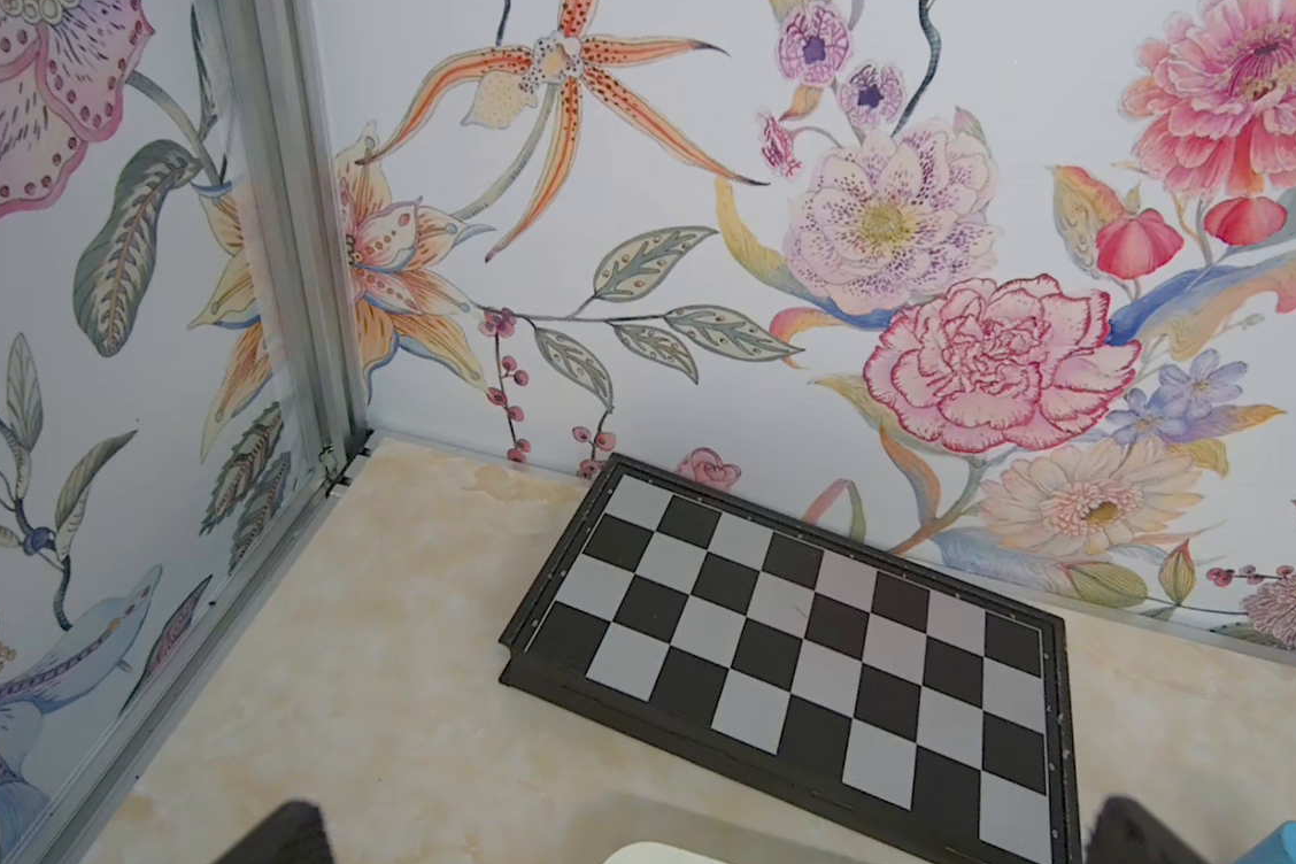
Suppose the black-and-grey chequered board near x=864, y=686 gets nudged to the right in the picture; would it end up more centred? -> no
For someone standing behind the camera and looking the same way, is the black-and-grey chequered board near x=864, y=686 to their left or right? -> right
